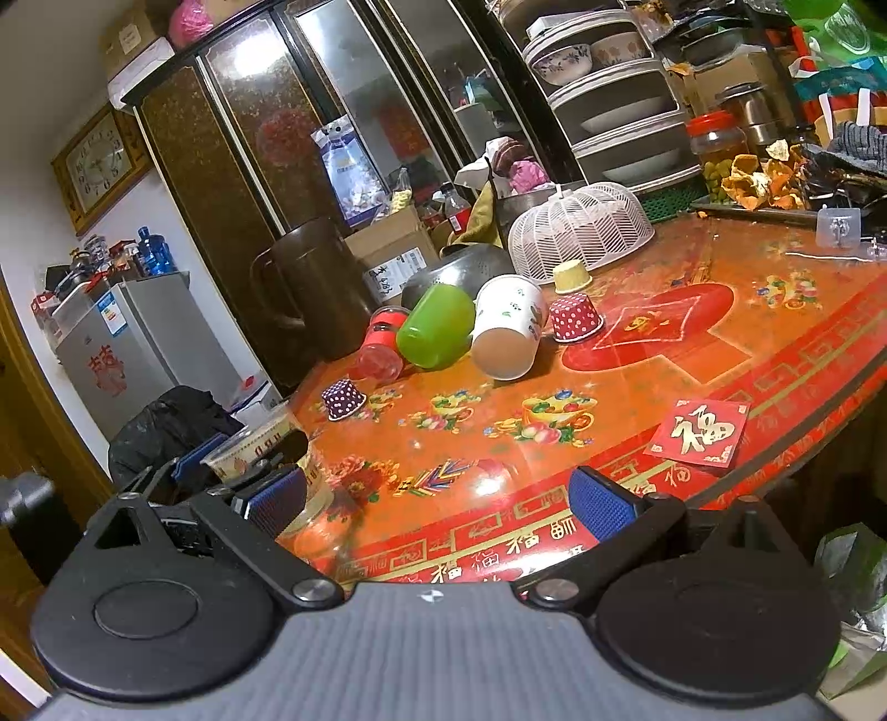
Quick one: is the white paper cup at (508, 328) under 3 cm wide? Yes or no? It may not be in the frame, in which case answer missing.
No
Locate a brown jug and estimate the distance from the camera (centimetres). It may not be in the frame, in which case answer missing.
(311, 294), 73 cm
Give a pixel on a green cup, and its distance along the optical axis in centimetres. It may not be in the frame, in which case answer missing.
(436, 328), 44 cm
